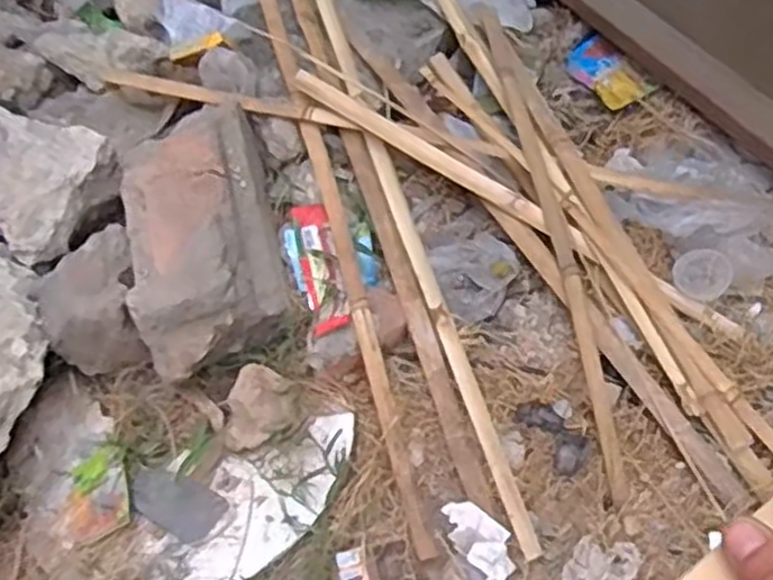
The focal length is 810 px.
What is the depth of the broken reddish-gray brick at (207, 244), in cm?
96.2
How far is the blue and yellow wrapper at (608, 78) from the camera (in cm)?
121.6
